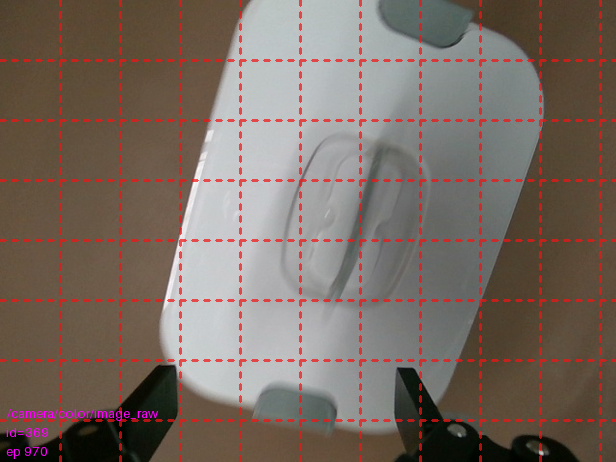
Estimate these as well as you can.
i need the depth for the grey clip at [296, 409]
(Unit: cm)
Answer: Looks like 29.4 centimetres.
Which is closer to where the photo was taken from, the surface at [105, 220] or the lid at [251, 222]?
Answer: Closer: the lid at [251, 222]
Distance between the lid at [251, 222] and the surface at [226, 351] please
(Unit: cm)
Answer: Best guess: 10.3 centimetres.
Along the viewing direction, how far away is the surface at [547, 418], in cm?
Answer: Depth: 49.4 centimetres.
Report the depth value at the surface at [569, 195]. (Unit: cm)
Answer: Looks like 44.2 centimetres.
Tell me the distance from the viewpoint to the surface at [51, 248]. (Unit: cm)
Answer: Approximately 39.5 centimetres.
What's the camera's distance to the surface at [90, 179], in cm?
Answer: 38.8 centimetres from the camera.
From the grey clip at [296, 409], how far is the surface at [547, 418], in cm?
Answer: My estimate is 39.7 centimetres.
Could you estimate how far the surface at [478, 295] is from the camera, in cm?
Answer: Roughly 29.5 centimetres.
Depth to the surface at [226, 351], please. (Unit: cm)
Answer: I'd estimate 28.6 centimetres.
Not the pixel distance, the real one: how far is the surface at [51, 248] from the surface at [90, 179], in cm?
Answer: Looks like 8.7 centimetres.
